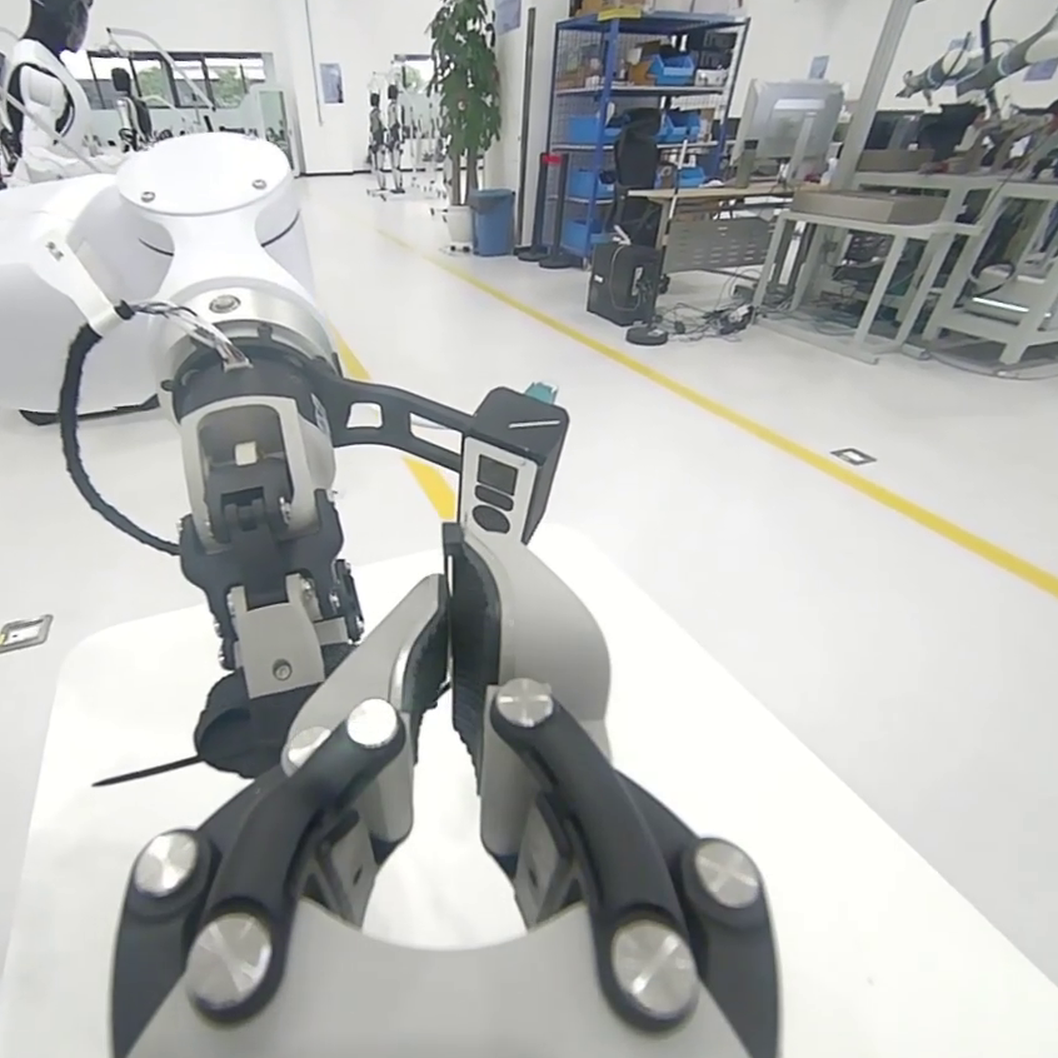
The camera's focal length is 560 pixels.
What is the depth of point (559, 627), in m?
0.10
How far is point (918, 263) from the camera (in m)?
3.01
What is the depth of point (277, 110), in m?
5.74
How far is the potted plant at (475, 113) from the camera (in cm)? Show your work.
True size: about 54.2 cm
Edge pixels: (440, 116), (501, 111)
Size in the image = sqrt((501 - 440)^2 + (116 - 111)^2) = 61 px
Distance = focal length * true size / size in the image = 560 * 54.2 / 61 = 497.6 cm
